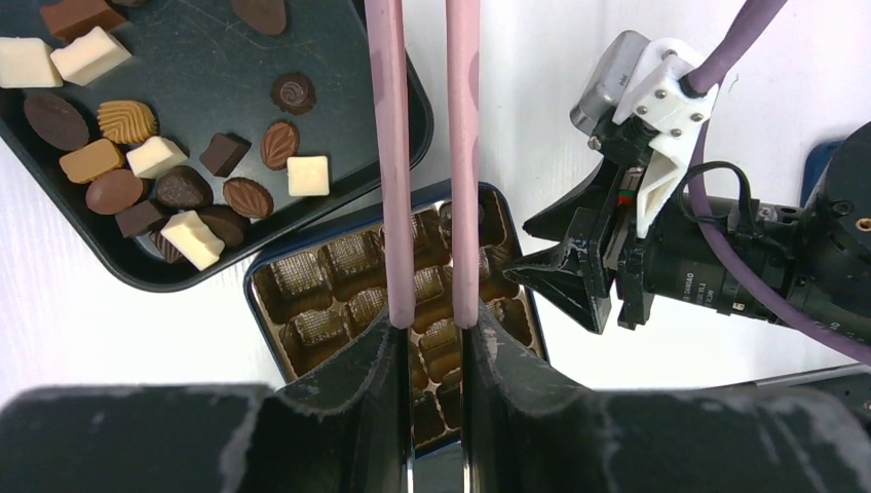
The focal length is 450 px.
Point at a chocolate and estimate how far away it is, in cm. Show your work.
Location: (55, 120)
Opposite edges: (40, 137), (72, 106)
Apparent size = sqrt((72 - 40)^2 + (137 - 106)^2) = 45 px
Actual size: about 2.5 cm
Depth = focal length * actual size / apparent size = 450 * 2.5 / 45 = 25.0 cm
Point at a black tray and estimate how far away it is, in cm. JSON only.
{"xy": [203, 67], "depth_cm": 29.4}
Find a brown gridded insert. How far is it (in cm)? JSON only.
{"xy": [318, 287], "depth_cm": 30.1}
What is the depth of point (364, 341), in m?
0.102
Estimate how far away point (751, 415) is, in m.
0.033
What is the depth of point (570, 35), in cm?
35.2
